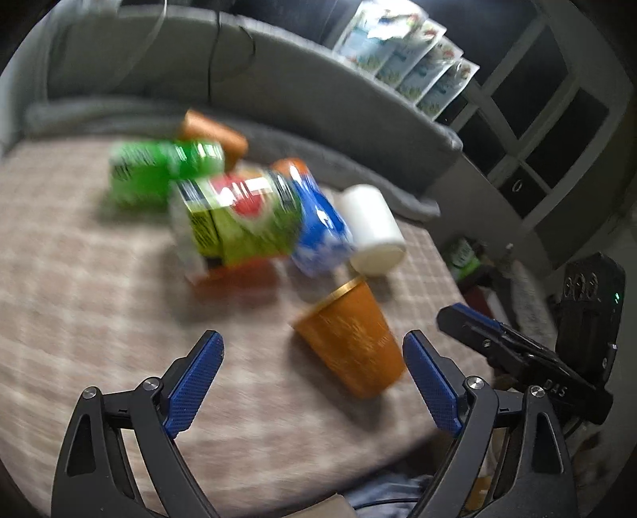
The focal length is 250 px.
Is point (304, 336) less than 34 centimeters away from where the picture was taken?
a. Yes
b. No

a

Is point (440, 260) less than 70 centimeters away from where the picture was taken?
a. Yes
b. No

a

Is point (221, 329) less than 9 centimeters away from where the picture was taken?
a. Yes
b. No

b

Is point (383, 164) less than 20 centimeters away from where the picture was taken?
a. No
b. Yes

a

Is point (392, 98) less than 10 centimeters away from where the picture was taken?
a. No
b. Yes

a

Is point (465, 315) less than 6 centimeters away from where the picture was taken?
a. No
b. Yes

a

